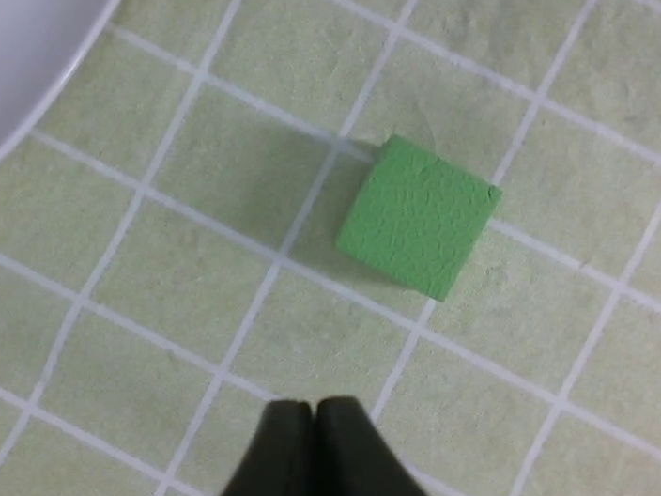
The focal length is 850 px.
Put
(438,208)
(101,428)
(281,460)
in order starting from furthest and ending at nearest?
(101,428) > (438,208) > (281,460)

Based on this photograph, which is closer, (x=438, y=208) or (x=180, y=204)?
(x=438, y=208)

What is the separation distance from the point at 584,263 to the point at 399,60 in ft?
0.281

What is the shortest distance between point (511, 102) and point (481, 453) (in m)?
0.110

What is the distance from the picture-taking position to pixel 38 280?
0.264m

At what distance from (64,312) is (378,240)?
104 millimetres

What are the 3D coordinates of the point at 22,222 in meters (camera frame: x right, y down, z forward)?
(-0.097, -0.008, 0.264)

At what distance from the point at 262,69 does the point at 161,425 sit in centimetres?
11.6

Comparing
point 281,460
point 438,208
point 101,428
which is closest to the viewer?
point 281,460

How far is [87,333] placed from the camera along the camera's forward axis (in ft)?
0.866

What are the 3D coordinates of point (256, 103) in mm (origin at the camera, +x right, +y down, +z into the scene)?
(-23, -46, 267)

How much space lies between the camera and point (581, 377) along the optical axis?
0.890 feet

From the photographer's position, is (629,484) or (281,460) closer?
(281,460)

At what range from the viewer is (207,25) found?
0.874ft

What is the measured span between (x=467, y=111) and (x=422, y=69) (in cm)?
1.9

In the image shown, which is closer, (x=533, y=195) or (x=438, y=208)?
(x=438, y=208)

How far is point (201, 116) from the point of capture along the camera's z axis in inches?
10.49

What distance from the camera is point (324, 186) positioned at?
26.8cm

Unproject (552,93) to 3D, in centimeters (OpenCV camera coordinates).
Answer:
(6.9, -4.8, 27.1)

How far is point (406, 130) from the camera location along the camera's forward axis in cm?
26.9

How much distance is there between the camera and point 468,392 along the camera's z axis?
0.270 metres

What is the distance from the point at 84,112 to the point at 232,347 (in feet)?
0.288

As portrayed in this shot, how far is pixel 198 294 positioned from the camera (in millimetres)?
266
